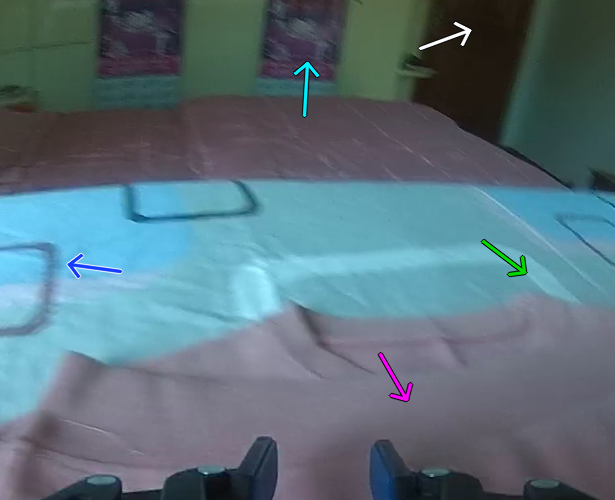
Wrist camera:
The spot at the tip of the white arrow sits 9 feet from the camera.
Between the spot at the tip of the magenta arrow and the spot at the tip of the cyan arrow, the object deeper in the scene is the spot at the tip of the cyan arrow.
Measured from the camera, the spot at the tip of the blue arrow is 1 foot away.
